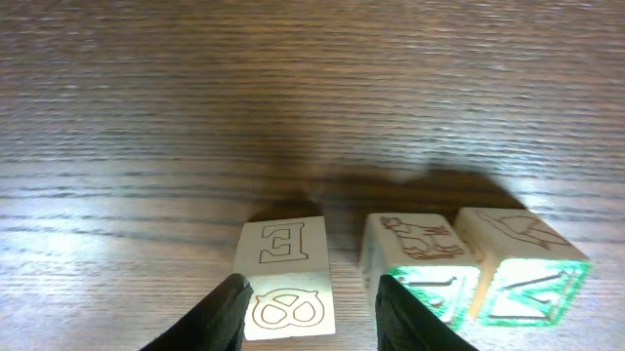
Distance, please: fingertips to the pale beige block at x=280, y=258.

That's about 13 mm.

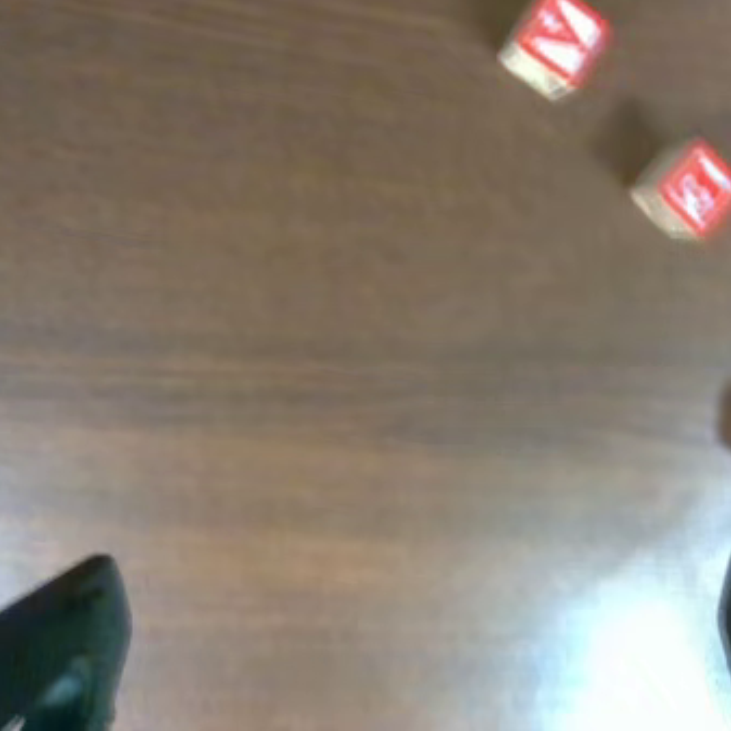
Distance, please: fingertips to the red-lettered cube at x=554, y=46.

That's about 251 mm.

